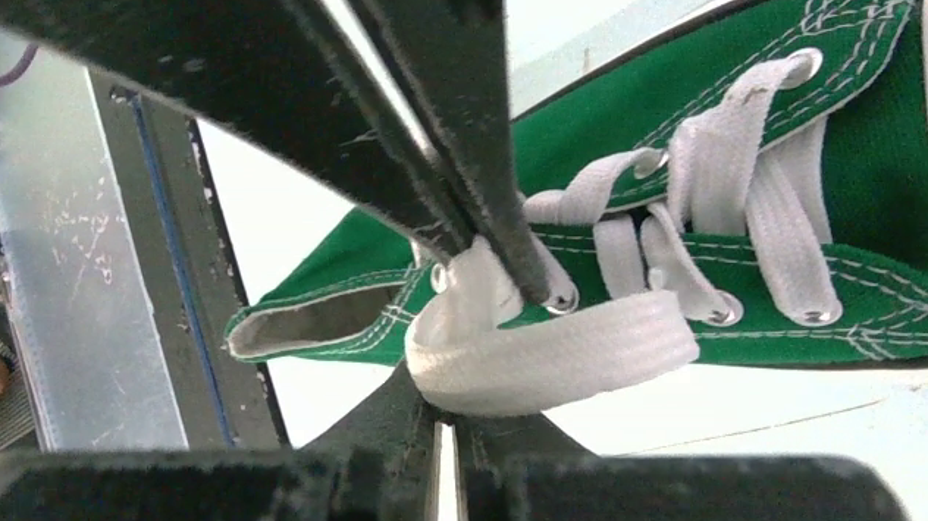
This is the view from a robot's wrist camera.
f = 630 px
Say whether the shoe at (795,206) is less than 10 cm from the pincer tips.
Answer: Yes
